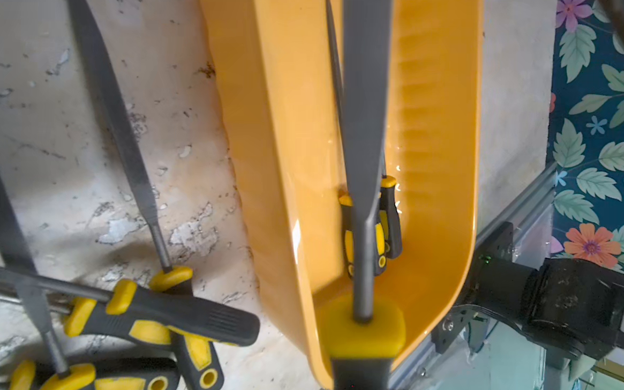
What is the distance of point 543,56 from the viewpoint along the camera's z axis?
1.562 ft

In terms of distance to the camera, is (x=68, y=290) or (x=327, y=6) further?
(x=327, y=6)

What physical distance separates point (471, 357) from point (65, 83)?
467mm

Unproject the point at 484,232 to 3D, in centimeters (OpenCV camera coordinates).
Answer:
(21.9, 4.5, 42.8)

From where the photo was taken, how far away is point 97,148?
0.163 meters

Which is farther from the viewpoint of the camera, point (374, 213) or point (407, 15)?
point (407, 15)

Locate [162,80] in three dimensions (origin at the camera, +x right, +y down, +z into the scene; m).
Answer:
(-0.065, -0.048, 0.174)

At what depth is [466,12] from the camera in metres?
0.212

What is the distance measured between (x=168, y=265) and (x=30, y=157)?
62 millimetres

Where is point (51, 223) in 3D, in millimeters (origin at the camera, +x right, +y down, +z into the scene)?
(-100, 11, 157)

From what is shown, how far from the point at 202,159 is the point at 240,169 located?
20mm

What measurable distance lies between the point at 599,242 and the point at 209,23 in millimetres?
694

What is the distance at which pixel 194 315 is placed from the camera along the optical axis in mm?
157

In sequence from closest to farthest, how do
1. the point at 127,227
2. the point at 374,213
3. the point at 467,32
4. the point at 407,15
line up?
the point at 374,213, the point at 127,227, the point at 467,32, the point at 407,15

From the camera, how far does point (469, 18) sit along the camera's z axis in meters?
0.211

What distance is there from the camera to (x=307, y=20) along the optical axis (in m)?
0.213

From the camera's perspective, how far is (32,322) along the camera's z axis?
0.146 meters

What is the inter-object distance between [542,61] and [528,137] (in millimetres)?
103

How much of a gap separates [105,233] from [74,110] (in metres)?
0.049

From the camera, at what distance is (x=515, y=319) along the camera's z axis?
34.2 cm

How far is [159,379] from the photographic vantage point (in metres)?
0.177

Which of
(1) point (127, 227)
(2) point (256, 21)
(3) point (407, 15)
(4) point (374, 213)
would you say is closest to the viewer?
(4) point (374, 213)

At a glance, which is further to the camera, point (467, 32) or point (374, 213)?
point (467, 32)
